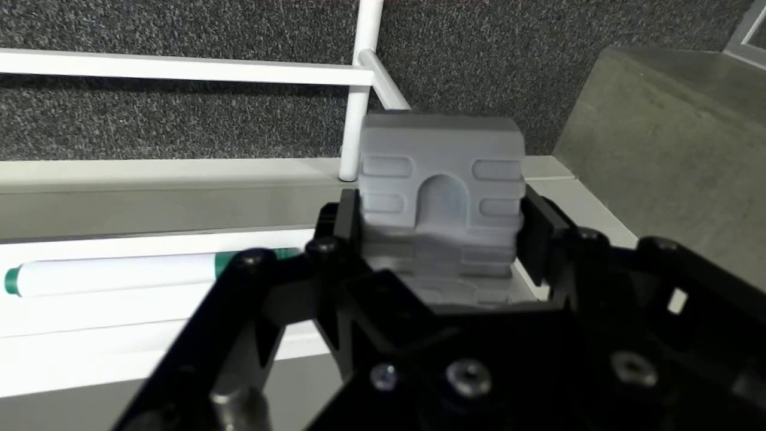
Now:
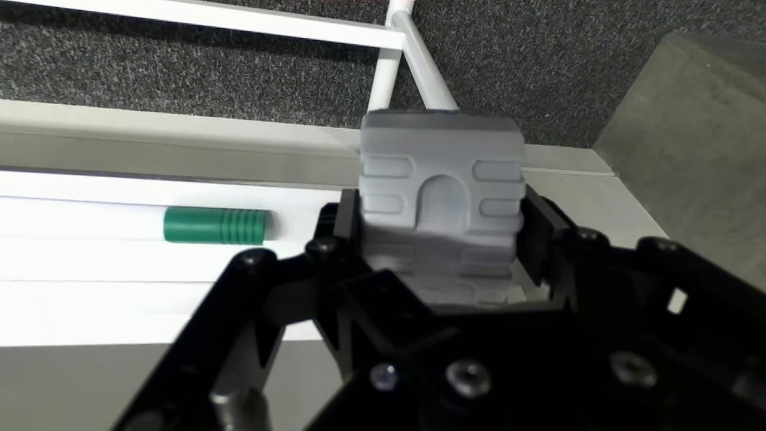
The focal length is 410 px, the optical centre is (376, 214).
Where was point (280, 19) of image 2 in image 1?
[255, 67]
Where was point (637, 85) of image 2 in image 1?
[584, 95]
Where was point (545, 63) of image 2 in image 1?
[500, 83]
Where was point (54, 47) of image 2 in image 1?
[34, 107]
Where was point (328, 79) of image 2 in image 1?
[303, 114]
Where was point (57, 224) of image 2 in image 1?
[127, 278]
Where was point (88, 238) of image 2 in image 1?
[150, 286]
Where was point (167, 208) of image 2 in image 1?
[215, 255]
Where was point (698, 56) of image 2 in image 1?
[632, 67]
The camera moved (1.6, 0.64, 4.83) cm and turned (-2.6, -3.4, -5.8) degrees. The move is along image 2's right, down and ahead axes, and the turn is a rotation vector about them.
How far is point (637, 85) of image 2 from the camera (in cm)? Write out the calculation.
Same point in image 1: (584, 95)
Lens distortion: small
With the camera's turn undone = (584, 95) rotated by (2.6, 3.4, 5.8) degrees = (631, 94)
Shift in y = 94 - 85 = 9 px, too small to triangulate
Depth by eye ≈ 93.9 cm
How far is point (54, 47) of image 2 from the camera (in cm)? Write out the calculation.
Same point in image 1: (34, 107)
Lens distortion: small
With the camera's turn undone = (34, 107) rotated by (2.6, 3.4, 5.8) degrees = (82, 60)
Shift in x = 82 - 54 = 28 px
Pixels from centre = 82 - 376 = -294 px
Depth = (focal length * move right - pixels from centre * move ahead) / shift = (410 * 1.6 - (-294) * 4.83) / 28 = (656 - (-1420.02)) / 28 = 2076.02 / 28 = 74.1 cm
